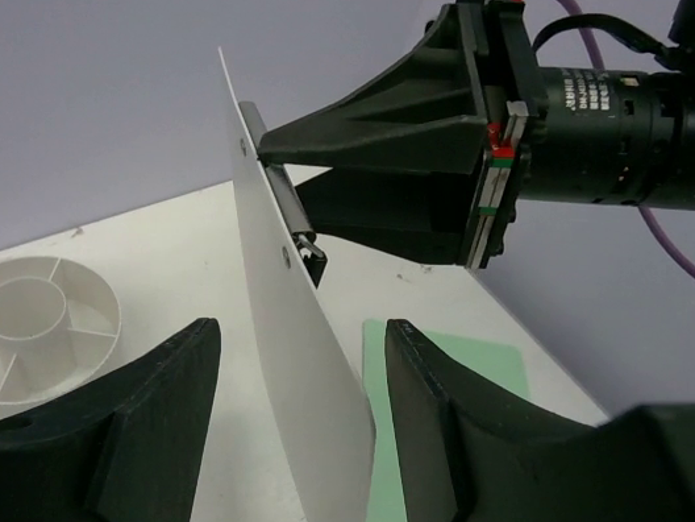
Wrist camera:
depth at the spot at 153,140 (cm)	59.0
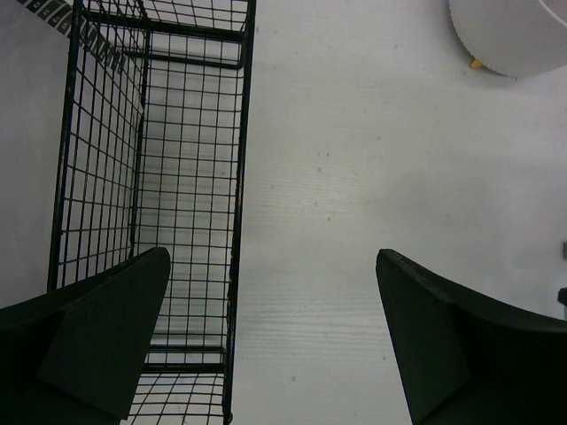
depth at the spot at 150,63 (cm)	28.5
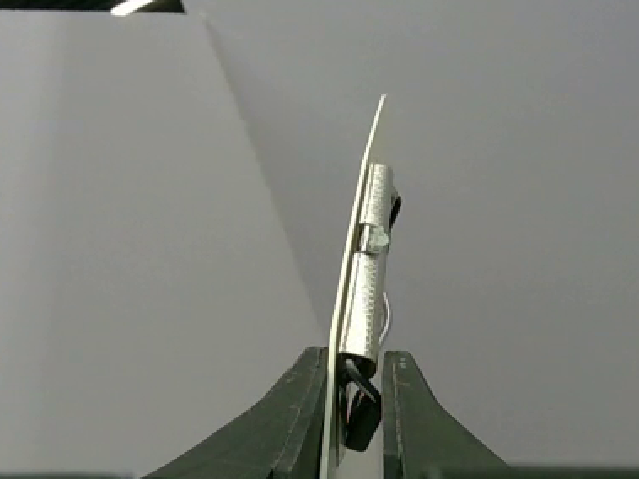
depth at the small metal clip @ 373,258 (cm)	15.3
